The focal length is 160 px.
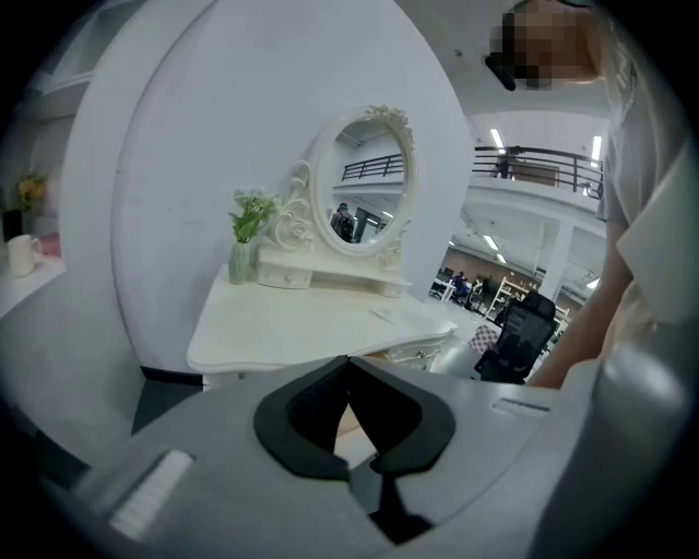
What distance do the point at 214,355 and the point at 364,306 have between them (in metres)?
0.487

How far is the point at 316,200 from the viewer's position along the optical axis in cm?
57.5

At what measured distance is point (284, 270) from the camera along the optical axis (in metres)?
0.500

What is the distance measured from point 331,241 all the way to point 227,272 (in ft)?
1.344

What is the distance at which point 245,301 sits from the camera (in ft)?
1.251

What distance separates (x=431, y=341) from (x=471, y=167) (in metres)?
1.475

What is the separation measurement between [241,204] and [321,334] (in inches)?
15.33

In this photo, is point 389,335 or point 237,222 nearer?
point 237,222

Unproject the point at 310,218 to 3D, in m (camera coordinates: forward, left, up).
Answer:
(0.599, 0.150, 0.213)

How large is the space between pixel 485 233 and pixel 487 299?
2469 millimetres

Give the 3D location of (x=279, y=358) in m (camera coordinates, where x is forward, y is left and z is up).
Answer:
(0.265, 0.128, -0.152)

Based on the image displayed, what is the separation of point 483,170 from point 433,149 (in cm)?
314.6

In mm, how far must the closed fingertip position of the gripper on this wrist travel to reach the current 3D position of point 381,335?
370

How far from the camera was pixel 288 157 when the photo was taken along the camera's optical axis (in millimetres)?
505

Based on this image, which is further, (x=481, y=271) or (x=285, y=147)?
(x=481, y=271)

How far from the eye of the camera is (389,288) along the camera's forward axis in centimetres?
80.6

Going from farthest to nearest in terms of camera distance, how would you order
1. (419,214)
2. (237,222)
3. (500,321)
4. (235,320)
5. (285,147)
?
1. (500,321)
2. (419,214)
3. (285,147)
4. (237,222)
5. (235,320)

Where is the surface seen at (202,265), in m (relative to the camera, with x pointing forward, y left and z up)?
(0.493, 0.550, 0.033)

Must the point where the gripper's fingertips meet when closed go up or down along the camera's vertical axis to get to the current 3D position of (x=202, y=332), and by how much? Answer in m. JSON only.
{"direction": "down", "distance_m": 0.055}

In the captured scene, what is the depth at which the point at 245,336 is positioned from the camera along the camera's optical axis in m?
0.278

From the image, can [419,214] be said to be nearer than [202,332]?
No

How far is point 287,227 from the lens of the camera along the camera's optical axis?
568 mm

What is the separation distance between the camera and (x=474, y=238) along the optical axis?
4.412m

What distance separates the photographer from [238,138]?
0.399 metres

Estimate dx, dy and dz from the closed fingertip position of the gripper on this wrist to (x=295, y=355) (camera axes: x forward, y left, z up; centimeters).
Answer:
(17.7, 11.2, -10.1)

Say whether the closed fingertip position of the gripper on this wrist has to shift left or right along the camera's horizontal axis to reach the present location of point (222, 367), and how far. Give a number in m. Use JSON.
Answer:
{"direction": "left", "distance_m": 0.214}

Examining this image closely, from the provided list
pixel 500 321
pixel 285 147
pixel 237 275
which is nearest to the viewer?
pixel 237 275
